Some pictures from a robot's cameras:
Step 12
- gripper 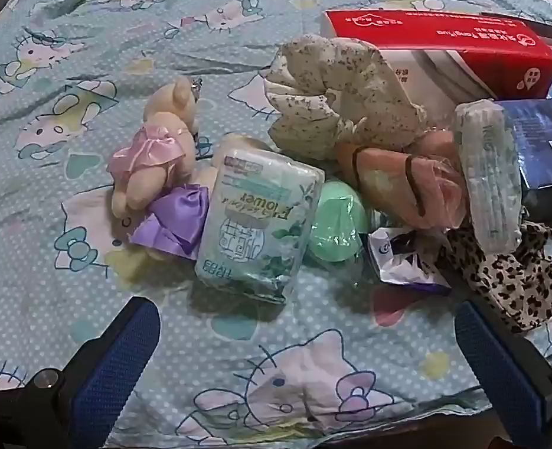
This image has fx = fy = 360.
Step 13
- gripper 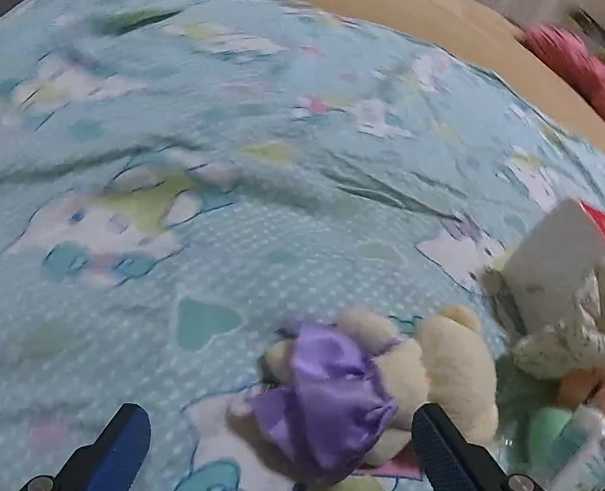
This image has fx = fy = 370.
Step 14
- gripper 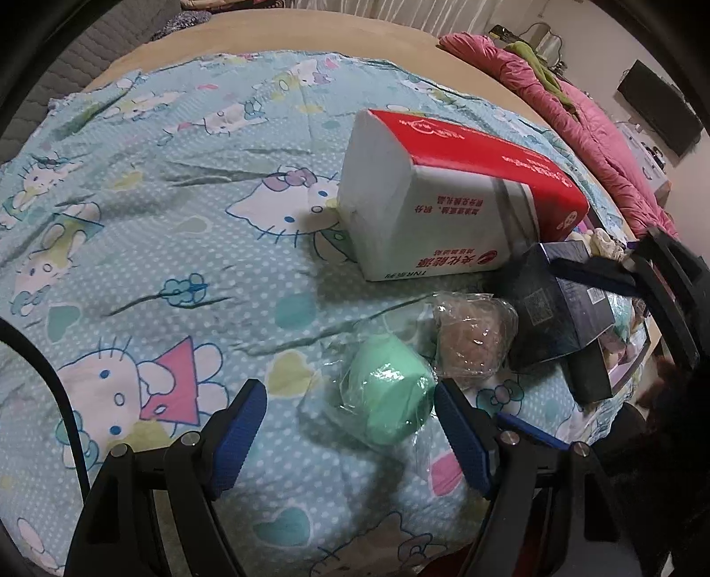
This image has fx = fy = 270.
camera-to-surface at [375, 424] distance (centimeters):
11
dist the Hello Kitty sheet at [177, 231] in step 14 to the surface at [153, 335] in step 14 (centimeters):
7
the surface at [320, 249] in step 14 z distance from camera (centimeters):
17
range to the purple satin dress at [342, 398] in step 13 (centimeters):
12
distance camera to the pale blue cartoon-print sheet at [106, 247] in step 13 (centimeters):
17
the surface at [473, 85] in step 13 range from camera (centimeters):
46
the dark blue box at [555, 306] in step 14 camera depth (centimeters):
14
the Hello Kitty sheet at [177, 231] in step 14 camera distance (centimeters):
15
